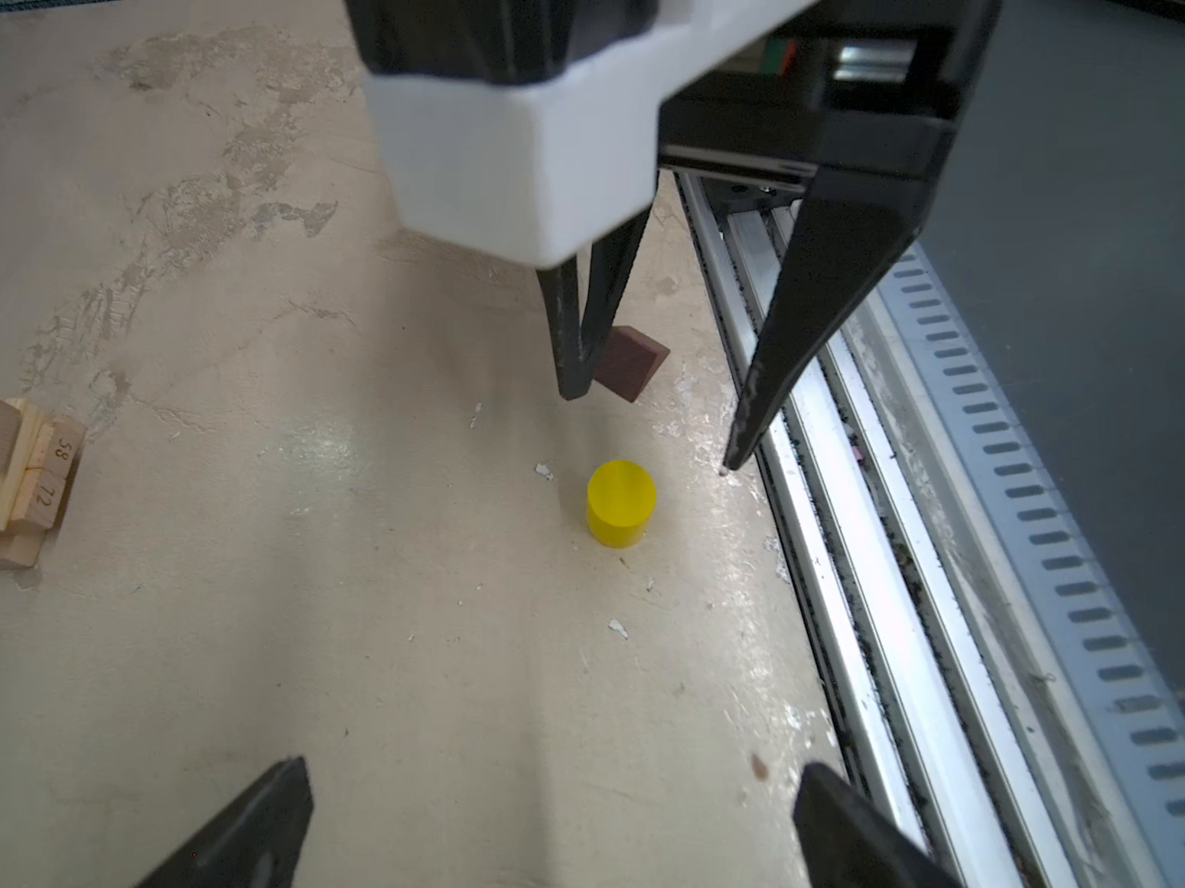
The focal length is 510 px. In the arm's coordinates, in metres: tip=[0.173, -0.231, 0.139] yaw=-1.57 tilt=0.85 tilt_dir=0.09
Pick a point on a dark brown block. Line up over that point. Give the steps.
Dark brown block: pixel (635, 355)
Spot straight below the gripper: (579, 693)
Offset right in the picture ≈ 0.035 m
Offset up in the picture ≈ 0.154 m
Picture right, in the arm's axes = (cos(yaw), sin(yaw)) = (cos(-1.57), sin(-1.57)) = (0.001, -1.000)
Picture up, in the arm's axes = (-sin(yaw), cos(yaw)) = (1.000, 0.001)
Move = offset right * picture right + offset up * picture up = 0.035 * (0.001, -1.000) + 0.154 * (1.000, 0.001) = (0.154, -0.035) m
Goal = tip + move = (0.173, -0.231) + (0.154, -0.035) = (0.327, -0.266) m
Length of the move = sqrt(0.154^2 + (-0.035)^2) = 0.158 m
Lined up before moving (within 0.02 m)? 0.158 >= 0.02, so no
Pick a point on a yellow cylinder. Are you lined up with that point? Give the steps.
Yellow cylinder: pixel (619, 489)
Spot straight below the gripper: (579, 693)
Offset right in the picture ≈ 0.021 m
Offset up in the picture ≈ 0.079 m
Picture right, in the arm's axes = (cos(yaw), sin(yaw)) = (cos(-1.57), sin(-1.57)) = (0.001, -1.000)
Picture up, in the arm's axes = (-sin(yaw), cos(yaw)) = (1.000, 0.001)
Move = offset right * picture right + offset up * picture up = 0.021 * (0.001, -1.000) + 0.079 * (1.000, 0.001) = (0.079, -0.021) m
Goal = tip + move = (0.173, -0.231) + (0.079, -0.021) = (0.252, -0.252) m
Length of the move = sqrt(0.079^2 + (-0.021)^2) = 0.082 m
Lined up (within 0.02 m)? 0.082 >= 0.02, so no
